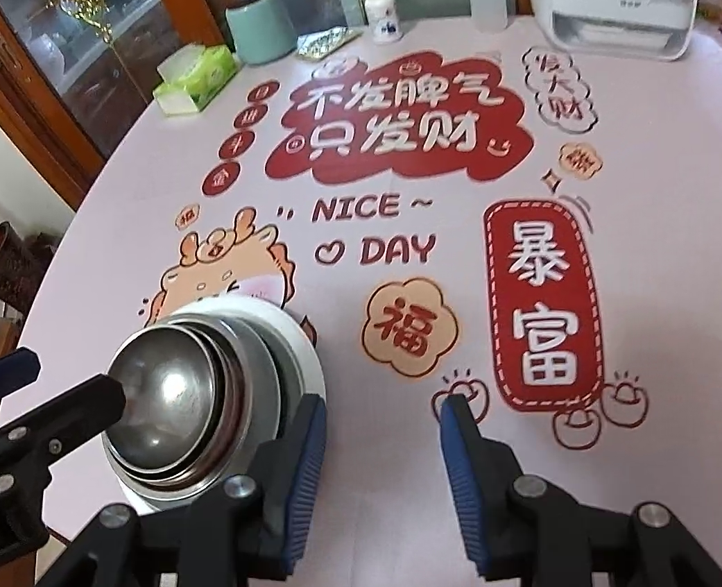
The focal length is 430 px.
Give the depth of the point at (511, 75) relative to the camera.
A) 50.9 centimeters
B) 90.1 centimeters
A
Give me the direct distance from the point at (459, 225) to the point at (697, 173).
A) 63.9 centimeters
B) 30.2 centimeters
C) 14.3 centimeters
B
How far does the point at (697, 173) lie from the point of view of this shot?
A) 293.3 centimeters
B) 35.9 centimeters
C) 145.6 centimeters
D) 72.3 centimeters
B
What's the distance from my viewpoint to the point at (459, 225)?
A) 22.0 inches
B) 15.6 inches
B
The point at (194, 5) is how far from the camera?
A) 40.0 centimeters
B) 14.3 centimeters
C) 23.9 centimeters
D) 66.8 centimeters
D
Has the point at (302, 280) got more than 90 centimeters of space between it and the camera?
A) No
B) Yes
A
